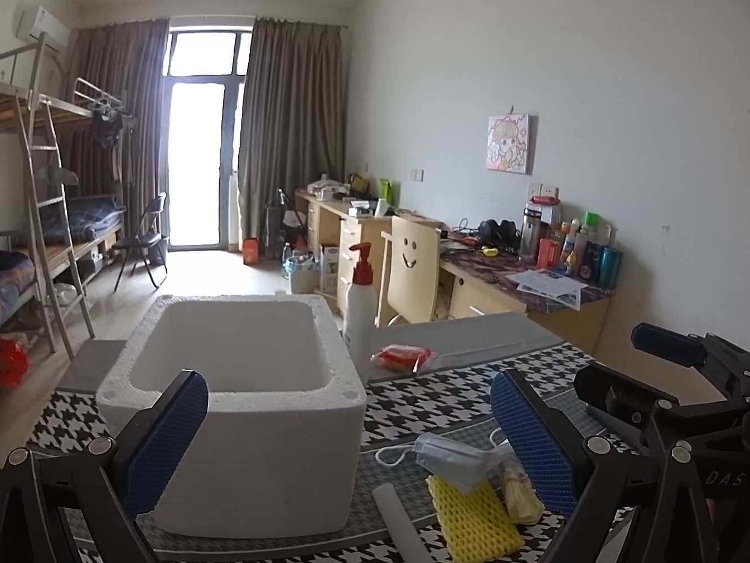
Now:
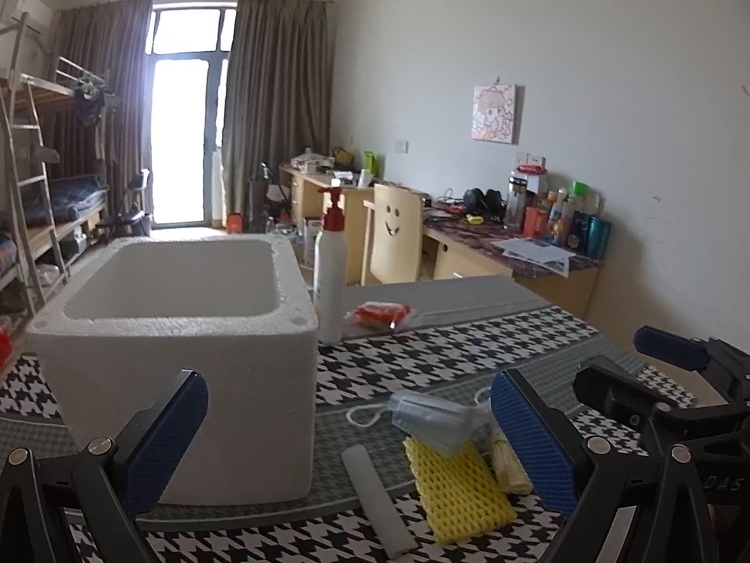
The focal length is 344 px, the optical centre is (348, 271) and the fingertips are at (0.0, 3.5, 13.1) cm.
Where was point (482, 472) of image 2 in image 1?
[495, 506]
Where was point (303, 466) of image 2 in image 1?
[342, 504]
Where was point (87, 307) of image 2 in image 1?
[148, 375]
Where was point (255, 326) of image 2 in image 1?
[313, 400]
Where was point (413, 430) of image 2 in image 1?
[435, 469]
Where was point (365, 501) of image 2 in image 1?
[393, 532]
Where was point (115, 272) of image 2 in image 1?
[164, 334]
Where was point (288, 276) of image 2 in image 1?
[334, 345]
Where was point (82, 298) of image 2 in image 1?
[141, 365]
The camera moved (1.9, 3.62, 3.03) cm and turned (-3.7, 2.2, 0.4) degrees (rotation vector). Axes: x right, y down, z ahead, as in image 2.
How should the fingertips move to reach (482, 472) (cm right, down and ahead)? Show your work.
In image 1: (495, 506)
Lens distortion: too large to triangulate
Depth by eye: about 23.7 cm
Right of the camera: about 11.3 cm
Down from the camera: about 16.9 cm
Offset = (right, down, depth) - fingertips = (11.3, 16.9, 23.7) - (0.0, 3.5, 13.1) = (11.3, 13.4, 10.6) cm
Would the fingertips close on that exact spot? no
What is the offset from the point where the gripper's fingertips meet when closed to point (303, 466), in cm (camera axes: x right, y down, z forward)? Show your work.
In image 1: (342, 504)
Lens distortion: too large to triangulate
Depth by eye: about 20.2 cm
Right of the camera: about -3.0 cm
Down from the camera: about 13.0 cm
Offset = (right, down, depth) - fingertips = (-3.0, 13.0, 20.2) - (0.0, 3.5, 13.1) = (-3.0, 9.5, 7.1) cm
Would the fingertips close on that exact spot? no
